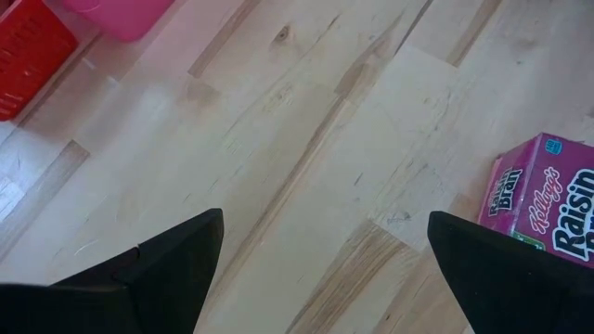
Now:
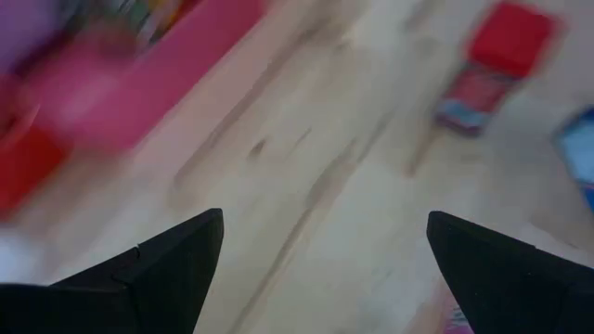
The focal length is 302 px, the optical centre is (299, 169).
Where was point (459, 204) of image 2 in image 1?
[512, 94]
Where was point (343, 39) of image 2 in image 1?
out of view
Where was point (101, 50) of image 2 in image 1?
out of view
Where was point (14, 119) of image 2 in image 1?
out of view
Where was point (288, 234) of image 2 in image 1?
[318, 123]
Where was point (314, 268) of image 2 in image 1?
[345, 158]
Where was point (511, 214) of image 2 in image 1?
[573, 106]
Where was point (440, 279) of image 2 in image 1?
[481, 172]
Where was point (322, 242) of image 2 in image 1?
[355, 132]
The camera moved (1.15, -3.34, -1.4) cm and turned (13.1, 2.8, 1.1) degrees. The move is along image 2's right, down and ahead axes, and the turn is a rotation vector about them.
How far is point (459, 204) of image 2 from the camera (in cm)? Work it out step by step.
In image 1: (512, 94)
Lens distortion: small
Corrected for the turn = (512, 94) rotated by (-13.1, -2.8, -1.1) degrees = (484, 162)
Shift in y = 162 - 204 = -42 px
Pixels from centre = 162 - 169 = -7 px
Depth = (focal length · move down - pixels from centre · move ahead) / shift = (302 · (-3.34) - (-7) · (-1.4)) / (-42) = (-1008.68 - 9.8) / (-42) = -1018.48 / (-42) = 24.2 cm
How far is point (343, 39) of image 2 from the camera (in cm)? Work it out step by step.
In image 1: out of view, so can't triangulate
Estimated depth ≈ 32.2 cm
